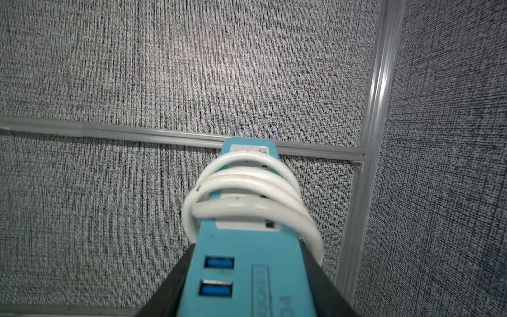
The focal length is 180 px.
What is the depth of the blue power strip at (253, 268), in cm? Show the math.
True span ≈ 4.8 cm
Edge pixels: (189, 268), (304, 268)
Span in pixels = 304 − 189 = 115 px
Depth = focal length × true span / span in pixels = 180 × 4.8 / 115 = 7.5 cm
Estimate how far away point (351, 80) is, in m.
0.450
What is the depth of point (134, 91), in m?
0.446
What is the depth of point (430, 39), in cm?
35.8
